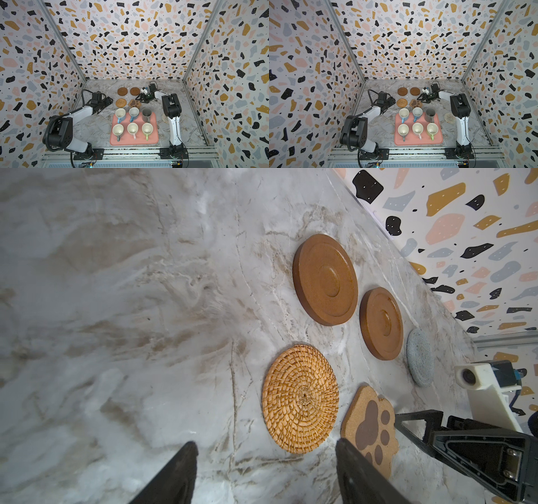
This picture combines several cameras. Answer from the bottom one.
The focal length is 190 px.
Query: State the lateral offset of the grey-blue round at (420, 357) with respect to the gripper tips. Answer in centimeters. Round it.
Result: 30 cm right
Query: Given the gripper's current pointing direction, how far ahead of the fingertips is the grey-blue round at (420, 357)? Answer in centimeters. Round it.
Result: 25 cm
